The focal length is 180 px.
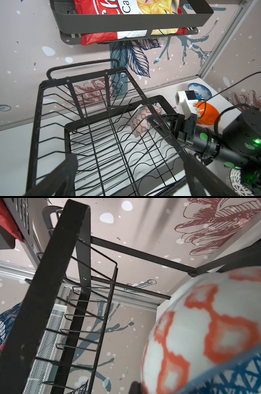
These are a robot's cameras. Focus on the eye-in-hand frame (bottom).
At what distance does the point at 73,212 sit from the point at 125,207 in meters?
0.243

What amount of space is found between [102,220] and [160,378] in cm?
39.3

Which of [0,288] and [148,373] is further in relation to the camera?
[0,288]

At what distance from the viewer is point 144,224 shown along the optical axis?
385 mm

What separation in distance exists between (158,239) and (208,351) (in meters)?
0.389

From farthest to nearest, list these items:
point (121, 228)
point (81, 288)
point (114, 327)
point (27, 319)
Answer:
1. point (114, 327)
2. point (121, 228)
3. point (81, 288)
4. point (27, 319)

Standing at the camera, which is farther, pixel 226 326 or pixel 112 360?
pixel 112 360

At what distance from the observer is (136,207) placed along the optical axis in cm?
35.2

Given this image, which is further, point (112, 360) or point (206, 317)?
point (112, 360)

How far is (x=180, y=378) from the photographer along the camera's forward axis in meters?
0.062

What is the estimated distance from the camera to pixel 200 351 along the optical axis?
6.0 cm

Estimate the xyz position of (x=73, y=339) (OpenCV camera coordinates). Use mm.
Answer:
(-93, 66, 307)

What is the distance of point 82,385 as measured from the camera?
2.053 feet

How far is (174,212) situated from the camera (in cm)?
34.1

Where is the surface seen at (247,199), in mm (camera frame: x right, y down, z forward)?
(197, -151, 276)

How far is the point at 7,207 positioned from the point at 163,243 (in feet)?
1.039

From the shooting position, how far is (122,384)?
64.9 cm

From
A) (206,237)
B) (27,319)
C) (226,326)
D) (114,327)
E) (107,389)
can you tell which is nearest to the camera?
(226,326)

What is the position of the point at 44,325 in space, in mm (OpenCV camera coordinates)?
(-51, 16, 112)

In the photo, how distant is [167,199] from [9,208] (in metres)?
0.246

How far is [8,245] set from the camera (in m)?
0.244

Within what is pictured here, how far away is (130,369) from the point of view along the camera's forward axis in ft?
2.188

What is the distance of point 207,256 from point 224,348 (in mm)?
418
